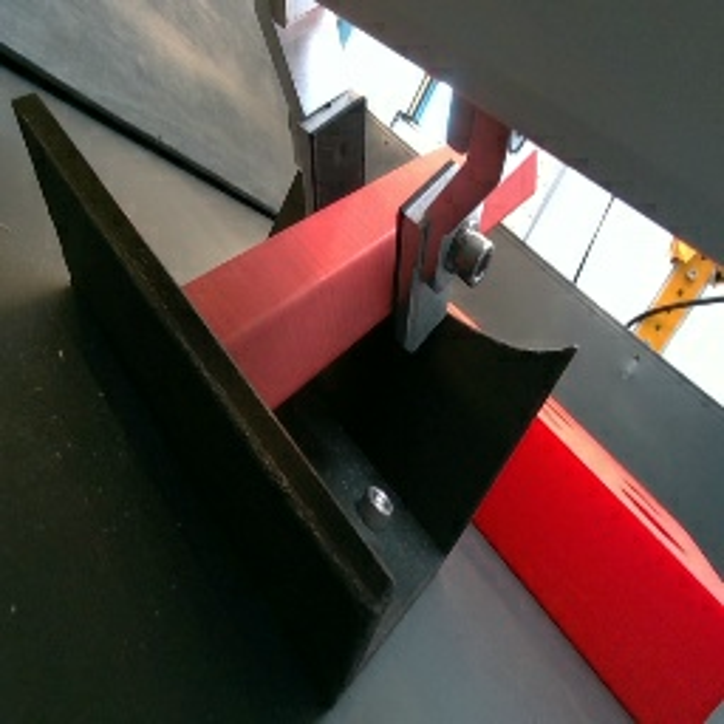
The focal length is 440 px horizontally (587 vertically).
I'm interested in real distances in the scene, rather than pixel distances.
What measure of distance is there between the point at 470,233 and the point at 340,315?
3.8 centimetres

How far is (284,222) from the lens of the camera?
18.9cm

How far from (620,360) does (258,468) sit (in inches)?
21.52

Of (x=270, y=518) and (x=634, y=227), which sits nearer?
(x=270, y=518)

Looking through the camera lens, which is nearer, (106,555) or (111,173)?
(106,555)

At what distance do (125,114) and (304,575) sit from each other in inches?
11.79

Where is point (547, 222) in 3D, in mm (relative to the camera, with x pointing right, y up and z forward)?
(1008, 548, 2291)

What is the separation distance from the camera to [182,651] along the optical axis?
77 mm

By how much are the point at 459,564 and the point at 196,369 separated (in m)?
0.13

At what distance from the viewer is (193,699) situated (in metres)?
0.07

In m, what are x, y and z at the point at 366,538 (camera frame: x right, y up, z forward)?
(0.004, -0.039, 0.128)

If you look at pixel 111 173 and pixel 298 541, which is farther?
pixel 111 173

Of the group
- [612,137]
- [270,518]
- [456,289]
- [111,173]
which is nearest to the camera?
[612,137]

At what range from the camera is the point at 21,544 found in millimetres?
73

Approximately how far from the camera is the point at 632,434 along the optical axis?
0.49 metres

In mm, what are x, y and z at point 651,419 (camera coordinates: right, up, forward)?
(335, -49, 491)

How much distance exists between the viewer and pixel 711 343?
2444 mm

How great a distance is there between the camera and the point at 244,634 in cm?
8.8

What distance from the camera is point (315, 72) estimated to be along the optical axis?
128 millimetres

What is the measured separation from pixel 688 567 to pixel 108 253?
0.22 m

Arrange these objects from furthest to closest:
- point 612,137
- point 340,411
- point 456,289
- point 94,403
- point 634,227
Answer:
point 634,227 > point 456,289 > point 340,411 > point 94,403 > point 612,137

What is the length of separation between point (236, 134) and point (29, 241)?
28.5 cm

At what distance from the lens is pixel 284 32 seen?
0.381 ft
